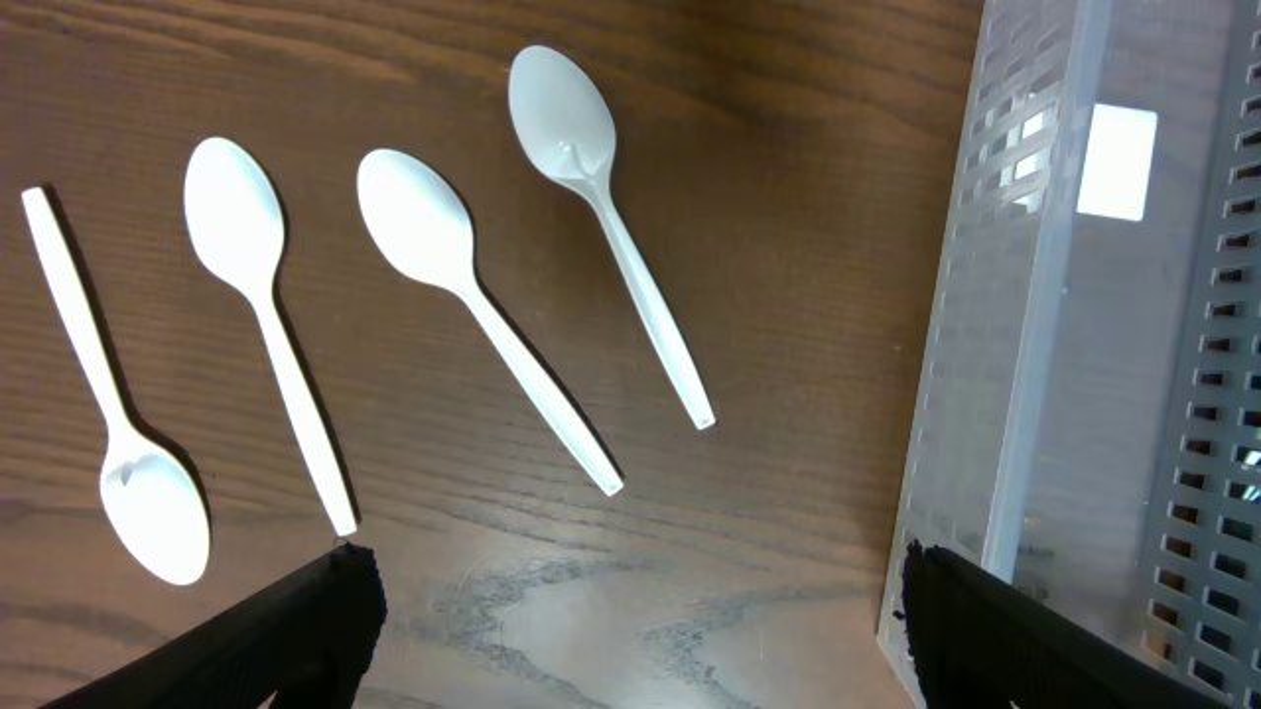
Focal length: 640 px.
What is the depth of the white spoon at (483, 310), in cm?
25.8
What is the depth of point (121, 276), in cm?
25.5
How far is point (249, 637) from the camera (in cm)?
6.7
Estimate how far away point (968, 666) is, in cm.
8.0
